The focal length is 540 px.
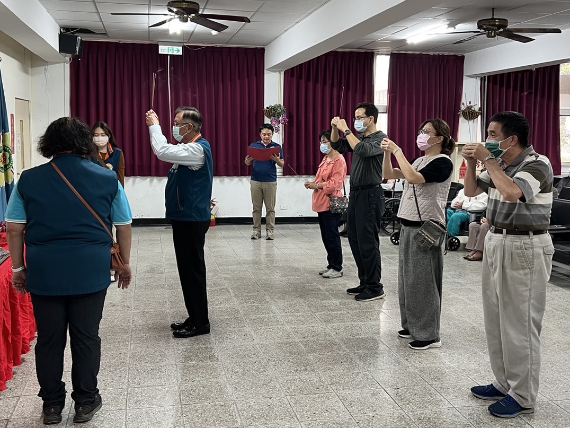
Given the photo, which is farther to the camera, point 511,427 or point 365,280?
point 365,280

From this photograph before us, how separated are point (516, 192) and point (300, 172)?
636 centimetres

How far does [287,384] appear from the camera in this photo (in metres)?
3.10

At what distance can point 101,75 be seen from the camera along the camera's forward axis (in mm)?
7944

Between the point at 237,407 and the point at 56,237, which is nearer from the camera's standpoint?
the point at 56,237

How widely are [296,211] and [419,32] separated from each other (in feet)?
11.1

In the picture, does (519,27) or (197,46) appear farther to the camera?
(197,46)

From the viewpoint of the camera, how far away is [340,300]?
4686 millimetres

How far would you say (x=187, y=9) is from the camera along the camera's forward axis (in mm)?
5312

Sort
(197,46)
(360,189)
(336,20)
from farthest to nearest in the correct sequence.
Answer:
1. (197,46)
2. (336,20)
3. (360,189)

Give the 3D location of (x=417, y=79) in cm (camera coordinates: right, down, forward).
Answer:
(220, -224, 902)

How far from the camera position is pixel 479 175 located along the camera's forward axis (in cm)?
302

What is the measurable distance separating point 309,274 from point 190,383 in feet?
8.60

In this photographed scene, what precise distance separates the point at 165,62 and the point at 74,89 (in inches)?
55.8

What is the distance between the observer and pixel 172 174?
11.5ft

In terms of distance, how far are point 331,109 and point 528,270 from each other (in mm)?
6450

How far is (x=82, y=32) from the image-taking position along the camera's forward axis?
724 cm

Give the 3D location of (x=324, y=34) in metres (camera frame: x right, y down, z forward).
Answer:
(0.43, -1.95, 5.80)

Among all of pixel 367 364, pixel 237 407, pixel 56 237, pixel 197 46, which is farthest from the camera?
pixel 197 46

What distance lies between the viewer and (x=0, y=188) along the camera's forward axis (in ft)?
17.0

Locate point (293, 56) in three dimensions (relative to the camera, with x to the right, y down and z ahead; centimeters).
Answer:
(11, -207, 701)

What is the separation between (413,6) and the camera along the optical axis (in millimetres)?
4306

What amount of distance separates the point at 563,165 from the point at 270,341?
800 centimetres
